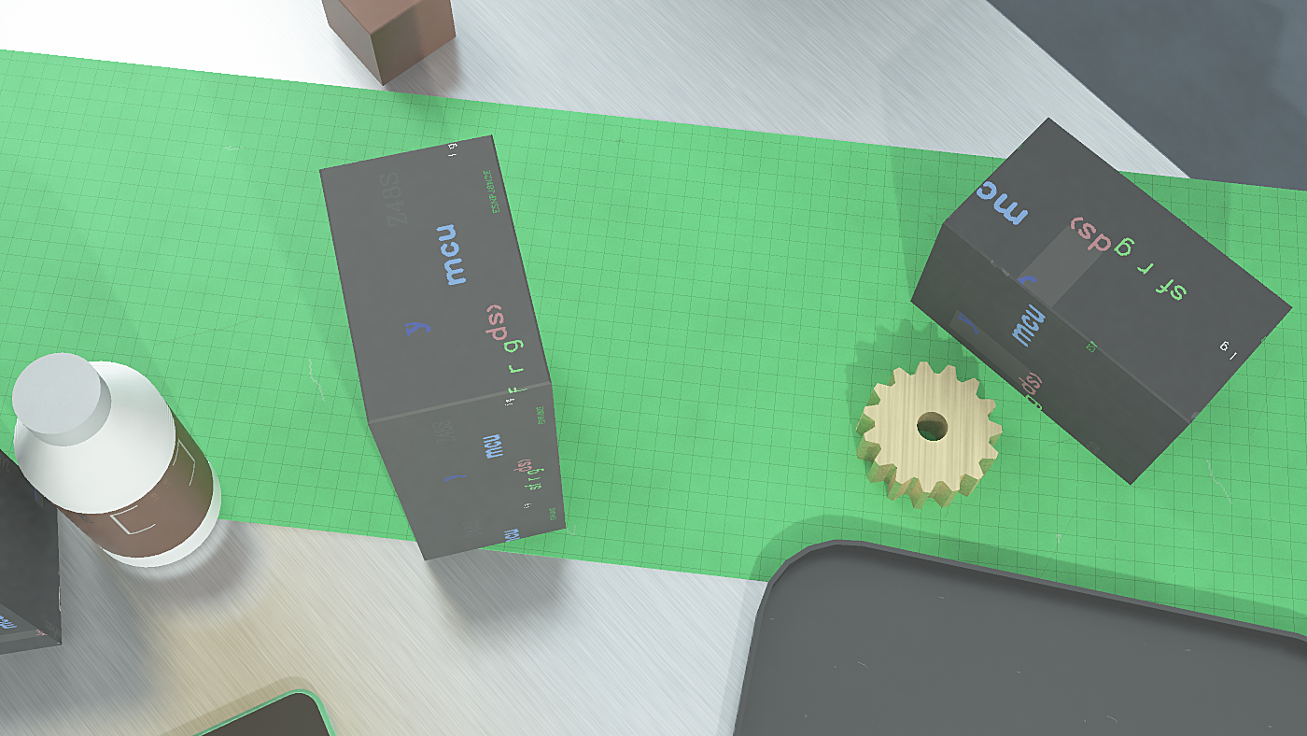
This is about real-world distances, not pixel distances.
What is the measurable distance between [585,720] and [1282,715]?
28.0cm

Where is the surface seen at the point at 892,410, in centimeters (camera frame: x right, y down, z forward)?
(10.0, 1.8, 67.2)

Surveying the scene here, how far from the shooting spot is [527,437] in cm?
56.1

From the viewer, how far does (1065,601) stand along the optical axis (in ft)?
2.180

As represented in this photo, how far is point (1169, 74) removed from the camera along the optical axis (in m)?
1.067

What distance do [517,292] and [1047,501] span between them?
27.3 cm

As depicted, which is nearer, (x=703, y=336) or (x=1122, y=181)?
(x=1122, y=181)

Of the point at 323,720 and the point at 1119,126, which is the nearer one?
the point at 323,720

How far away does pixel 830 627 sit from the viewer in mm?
658

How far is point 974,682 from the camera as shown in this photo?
2.137ft

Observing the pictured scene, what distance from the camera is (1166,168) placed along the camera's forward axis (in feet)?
2.449

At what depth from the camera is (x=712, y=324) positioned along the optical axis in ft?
2.332

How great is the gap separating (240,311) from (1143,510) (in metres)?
0.398

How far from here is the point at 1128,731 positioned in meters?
0.645

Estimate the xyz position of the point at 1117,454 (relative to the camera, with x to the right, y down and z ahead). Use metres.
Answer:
(0.194, 0.036, 0.675)

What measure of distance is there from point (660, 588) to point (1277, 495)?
26.6cm

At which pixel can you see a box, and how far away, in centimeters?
(447, 344), 52.3 centimeters
